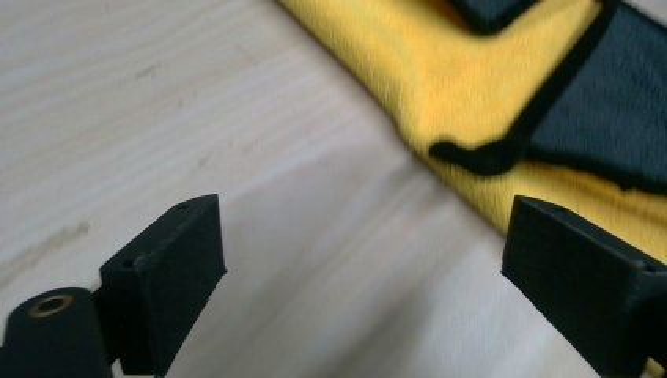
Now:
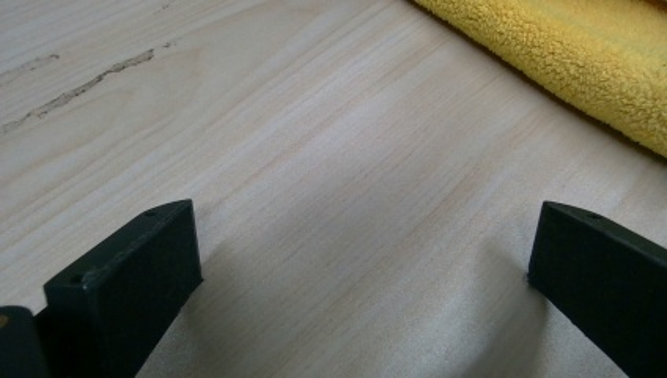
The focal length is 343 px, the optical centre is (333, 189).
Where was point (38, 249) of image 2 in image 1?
out of view
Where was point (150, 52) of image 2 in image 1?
hidden
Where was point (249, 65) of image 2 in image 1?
[295, 250]
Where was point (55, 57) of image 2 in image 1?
[84, 227]
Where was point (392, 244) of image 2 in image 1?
out of view
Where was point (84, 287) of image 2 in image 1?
on the gripper
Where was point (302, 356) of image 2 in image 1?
out of view
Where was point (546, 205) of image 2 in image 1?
on the gripper
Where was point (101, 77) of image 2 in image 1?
hidden
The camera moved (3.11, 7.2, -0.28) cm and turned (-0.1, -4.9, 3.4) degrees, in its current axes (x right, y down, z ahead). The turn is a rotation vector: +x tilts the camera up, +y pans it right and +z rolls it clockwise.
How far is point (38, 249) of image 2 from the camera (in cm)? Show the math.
Match in image 1: out of view, so can't triangulate
Depth ≈ 10.1 cm
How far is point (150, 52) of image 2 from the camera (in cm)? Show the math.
Match in image 1: hidden, so can't triangulate
Depth ≈ 13.7 cm
